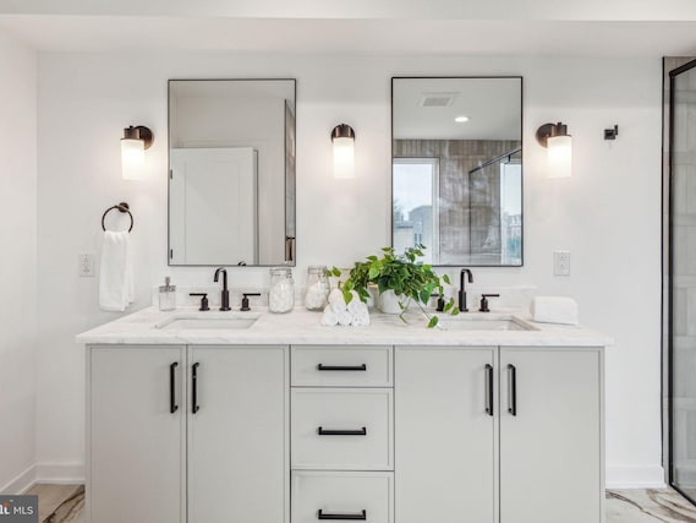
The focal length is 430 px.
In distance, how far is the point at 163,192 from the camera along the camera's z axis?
219cm

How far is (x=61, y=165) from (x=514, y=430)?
2.43 meters

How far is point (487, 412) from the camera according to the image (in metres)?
1.58

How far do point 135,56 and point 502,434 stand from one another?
244 centimetres

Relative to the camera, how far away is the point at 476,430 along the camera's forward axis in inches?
62.5

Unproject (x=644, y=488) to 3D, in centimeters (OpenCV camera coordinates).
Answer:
(149, 114, 217)

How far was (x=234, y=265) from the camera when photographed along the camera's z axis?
2205 mm

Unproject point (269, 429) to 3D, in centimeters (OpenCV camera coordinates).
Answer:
(-29, 62, 159)

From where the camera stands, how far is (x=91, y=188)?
7.19 feet

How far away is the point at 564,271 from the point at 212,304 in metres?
1.81

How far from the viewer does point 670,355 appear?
2.15m

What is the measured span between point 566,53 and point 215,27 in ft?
5.58

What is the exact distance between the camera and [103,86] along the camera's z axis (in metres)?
2.18

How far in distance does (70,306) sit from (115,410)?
34.8 inches

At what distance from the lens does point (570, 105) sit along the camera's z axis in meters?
2.19

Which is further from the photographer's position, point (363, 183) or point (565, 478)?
point (363, 183)

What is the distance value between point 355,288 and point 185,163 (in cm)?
109

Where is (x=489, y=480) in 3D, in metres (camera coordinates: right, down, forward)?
(0.52, 0.81, 1.58)

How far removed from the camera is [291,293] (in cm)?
205

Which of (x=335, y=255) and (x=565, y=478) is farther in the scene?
(x=335, y=255)
